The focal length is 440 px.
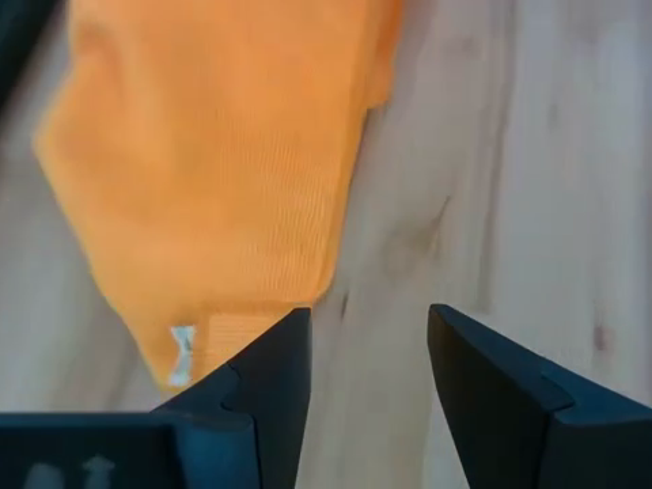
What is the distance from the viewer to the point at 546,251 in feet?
0.684

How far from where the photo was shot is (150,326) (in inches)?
6.76

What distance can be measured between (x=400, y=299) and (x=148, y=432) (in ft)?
0.559

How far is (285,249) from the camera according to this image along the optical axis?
0.189 m

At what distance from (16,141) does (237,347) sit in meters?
0.150

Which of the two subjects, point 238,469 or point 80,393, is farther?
point 80,393

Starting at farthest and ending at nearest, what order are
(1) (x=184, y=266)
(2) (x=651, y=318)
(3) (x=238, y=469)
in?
(2) (x=651, y=318), (1) (x=184, y=266), (3) (x=238, y=469)

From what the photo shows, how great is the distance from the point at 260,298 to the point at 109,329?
0.068 m

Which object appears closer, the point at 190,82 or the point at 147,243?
the point at 147,243

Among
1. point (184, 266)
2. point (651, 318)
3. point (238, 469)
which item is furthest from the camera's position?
point (651, 318)

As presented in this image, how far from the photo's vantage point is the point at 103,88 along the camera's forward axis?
193 millimetres

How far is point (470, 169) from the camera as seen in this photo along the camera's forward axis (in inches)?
8.64

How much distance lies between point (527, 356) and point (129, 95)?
18.8cm

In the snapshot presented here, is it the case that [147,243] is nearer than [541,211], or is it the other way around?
[147,243]

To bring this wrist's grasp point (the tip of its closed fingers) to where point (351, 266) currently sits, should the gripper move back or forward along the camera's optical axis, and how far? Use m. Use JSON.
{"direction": "forward", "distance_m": 0.092}

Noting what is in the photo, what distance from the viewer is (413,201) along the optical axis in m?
0.213

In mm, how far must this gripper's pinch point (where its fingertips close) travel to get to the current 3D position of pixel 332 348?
85

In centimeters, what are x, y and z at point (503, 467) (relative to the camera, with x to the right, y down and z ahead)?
(2.8, 3.6, 6.9)

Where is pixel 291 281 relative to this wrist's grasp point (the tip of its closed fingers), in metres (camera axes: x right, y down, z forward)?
(-0.025, -0.005, 0.075)

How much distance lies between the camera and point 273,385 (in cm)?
6.6

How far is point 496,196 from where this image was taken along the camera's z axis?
0.216 meters

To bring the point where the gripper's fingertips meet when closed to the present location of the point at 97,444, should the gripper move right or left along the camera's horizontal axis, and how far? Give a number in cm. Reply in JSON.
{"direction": "left", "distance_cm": 2.9}

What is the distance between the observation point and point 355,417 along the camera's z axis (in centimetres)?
18.2

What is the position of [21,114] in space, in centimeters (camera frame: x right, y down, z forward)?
(-15.0, -6.4, 21.5)

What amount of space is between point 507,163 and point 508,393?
0.179 meters

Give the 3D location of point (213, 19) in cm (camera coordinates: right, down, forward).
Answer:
(-5.5, -11.0, 21.5)

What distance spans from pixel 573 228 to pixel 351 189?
110 mm
